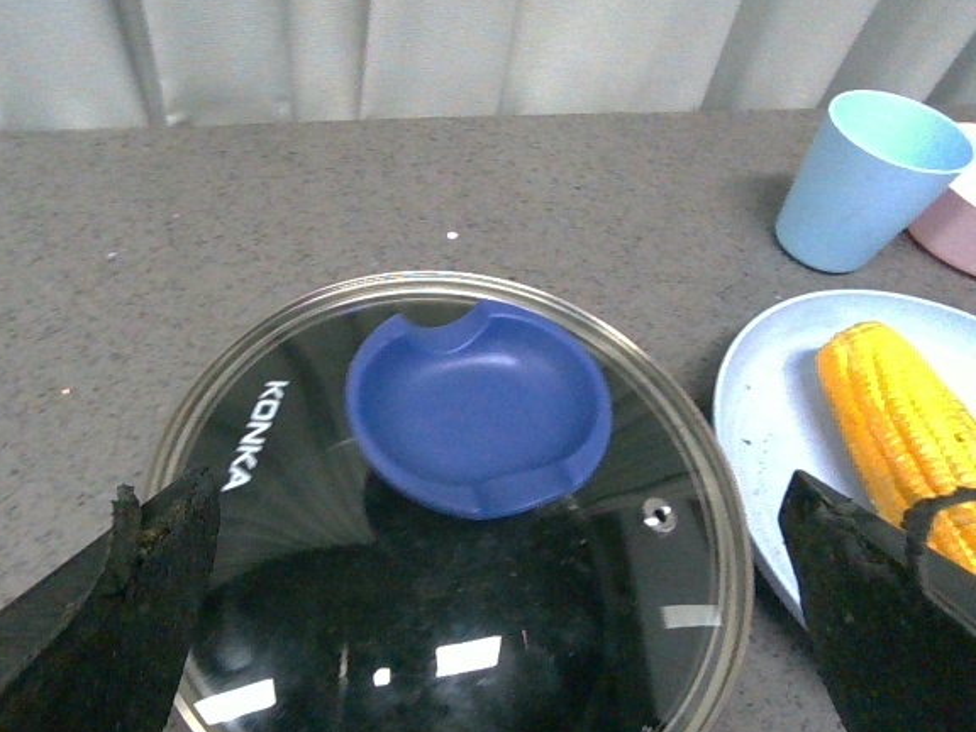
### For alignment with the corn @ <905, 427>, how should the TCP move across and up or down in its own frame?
right by 18.6 cm, down by 9.3 cm

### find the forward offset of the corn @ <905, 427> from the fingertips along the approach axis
roughly 14.9 cm

